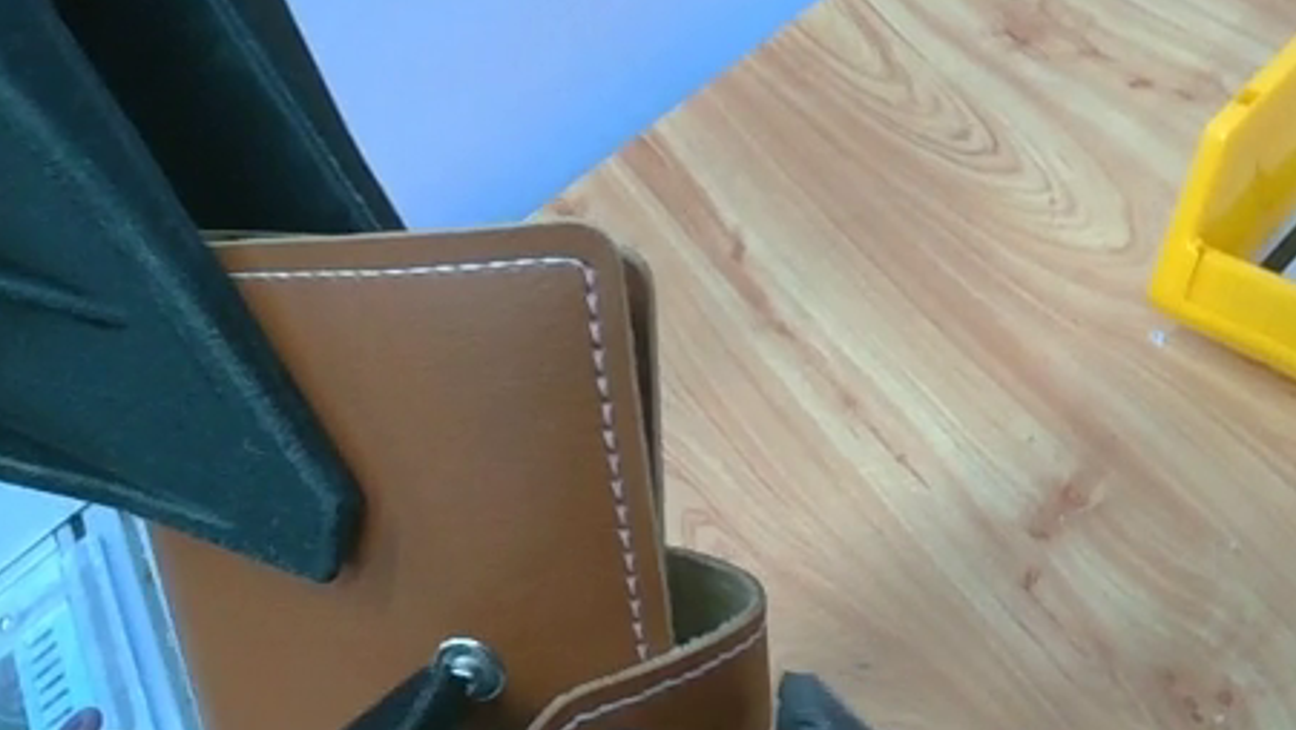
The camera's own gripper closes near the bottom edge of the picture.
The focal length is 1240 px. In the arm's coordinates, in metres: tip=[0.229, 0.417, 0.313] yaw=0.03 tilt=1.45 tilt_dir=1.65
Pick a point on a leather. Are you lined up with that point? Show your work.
Leather: pixel (464, 340)
Where the gripper would land, going straight down: (620, 704)
Offset right in the image ≈ 0.000 m
Offset up in the image ≈ 0.024 m
Image right, in the arm's axes = (cos(yaw), sin(yaw)) = (cos(0.03), sin(0.03)) = (1.000, 0.030)
Image up, in the arm's axes = (-sin(yaw), cos(yaw)) = (-0.030, 1.000)
Move = offset right · image right + offset up · image up = 0.000 · (1.000, 0.030) + 0.024 · (-0.030, 1.000) = (-0.001, 0.024) m
Target = tip + move = (0.229, 0.417) + (-0.001, 0.024) = (0.228, 0.441) m
Distance to move = √((-0.001)² + 0.024²) = 0.024 m
Lined up (within 0.02 m)? 0.024 ≥ 0.02, so no
